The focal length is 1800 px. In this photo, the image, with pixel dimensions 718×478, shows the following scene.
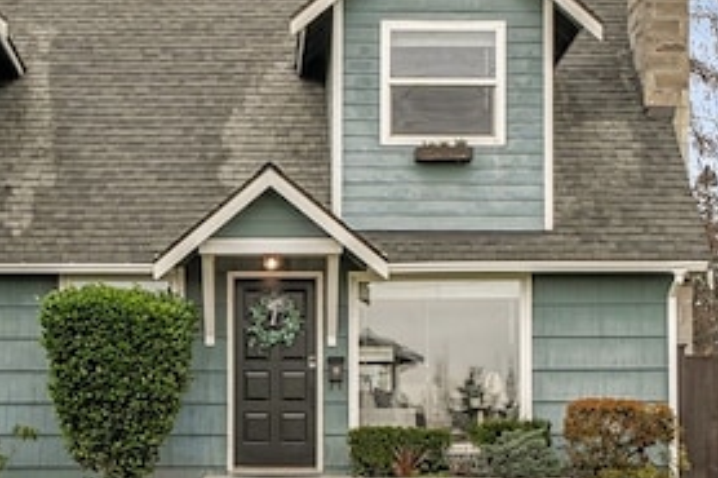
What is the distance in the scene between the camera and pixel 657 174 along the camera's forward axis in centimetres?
2131

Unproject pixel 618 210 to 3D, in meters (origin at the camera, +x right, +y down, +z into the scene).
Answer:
(2.96, -0.33, 20.79)

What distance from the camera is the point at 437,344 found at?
2026 cm

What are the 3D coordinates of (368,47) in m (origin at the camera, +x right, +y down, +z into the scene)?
(0.10, -2.18, 20.58)

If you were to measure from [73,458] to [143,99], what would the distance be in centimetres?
509

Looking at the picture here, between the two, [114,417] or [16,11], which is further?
[16,11]

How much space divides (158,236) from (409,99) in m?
3.26

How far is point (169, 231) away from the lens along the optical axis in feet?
66.5

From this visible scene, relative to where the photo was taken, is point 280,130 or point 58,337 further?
point 280,130

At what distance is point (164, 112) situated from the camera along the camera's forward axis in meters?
22.1

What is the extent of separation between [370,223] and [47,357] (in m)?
3.99

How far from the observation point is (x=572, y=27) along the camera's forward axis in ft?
69.4

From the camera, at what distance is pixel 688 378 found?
20714 millimetres

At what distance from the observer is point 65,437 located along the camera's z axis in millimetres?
18872

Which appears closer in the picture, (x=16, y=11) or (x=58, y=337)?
(x=58, y=337)

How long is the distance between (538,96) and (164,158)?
446 cm

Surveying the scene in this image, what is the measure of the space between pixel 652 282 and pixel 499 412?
7.36ft

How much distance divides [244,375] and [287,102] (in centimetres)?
396

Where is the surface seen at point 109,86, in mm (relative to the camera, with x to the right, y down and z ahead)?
(-3122, -1911, 22414)

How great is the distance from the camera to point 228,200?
62.3ft

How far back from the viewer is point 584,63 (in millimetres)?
22952
